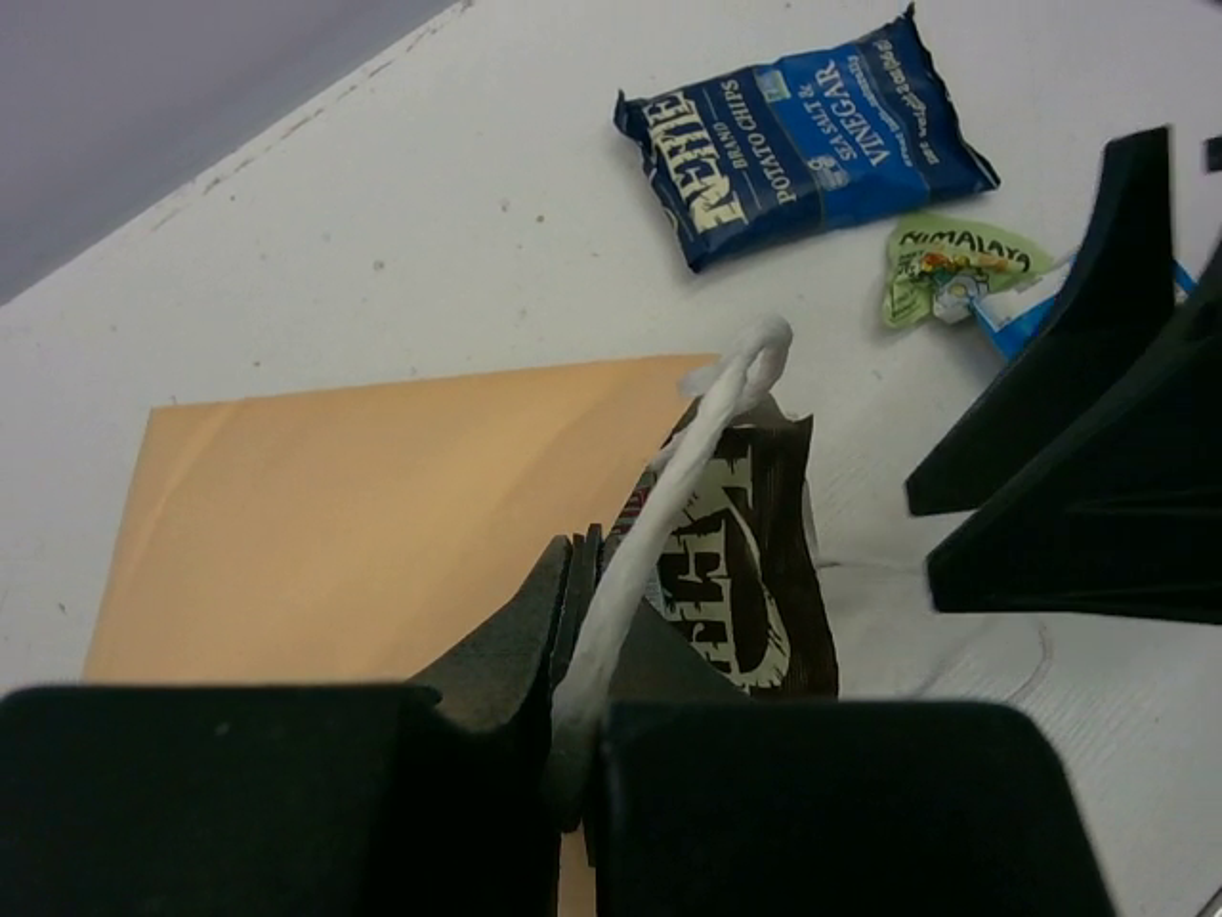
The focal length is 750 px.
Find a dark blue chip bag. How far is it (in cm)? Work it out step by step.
Pixel: (837, 138)
Opposite edges: (653, 188), (947, 98)
Size in pixels = sqrt((947 - 653)^2 + (188 - 98)^2) = 307 px
Real size ≈ 19.6 cm
Depth = focal length * real size / size in pixels = 750 * 19.6 / 307 = 47.9 cm
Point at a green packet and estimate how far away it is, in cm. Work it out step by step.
Pixel: (948, 262)
Opposite edges: (890, 271), (1045, 271)
Size in pixels = 1045 - 890 = 155 px
Real size ≈ 8.4 cm
Depth = focal length * real size / size in pixels = 750 * 8.4 / 155 = 40.6 cm
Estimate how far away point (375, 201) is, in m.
0.501
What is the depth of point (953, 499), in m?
0.235
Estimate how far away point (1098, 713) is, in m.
0.351
